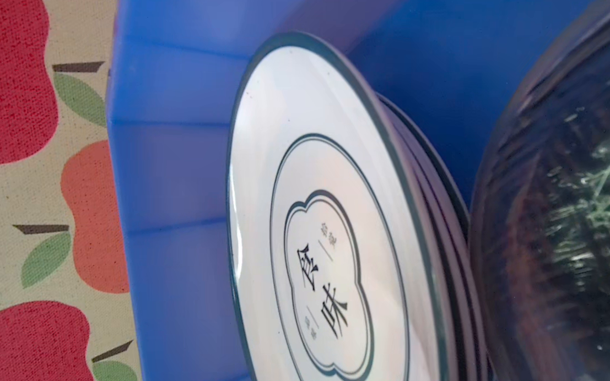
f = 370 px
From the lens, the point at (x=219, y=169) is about 263 millimeters away.
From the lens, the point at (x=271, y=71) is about 153 millimeters away.
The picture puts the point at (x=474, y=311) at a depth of 93 millimeters.
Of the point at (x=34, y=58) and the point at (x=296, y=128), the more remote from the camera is the point at (x=34, y=58).
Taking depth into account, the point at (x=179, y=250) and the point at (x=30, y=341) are 378 millimeters apart.
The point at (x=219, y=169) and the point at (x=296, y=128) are 117 millimeters apart.
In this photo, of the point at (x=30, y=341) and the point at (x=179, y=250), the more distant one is the point at (x=30, y=341).
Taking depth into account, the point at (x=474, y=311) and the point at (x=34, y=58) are 509 millimeters apart.
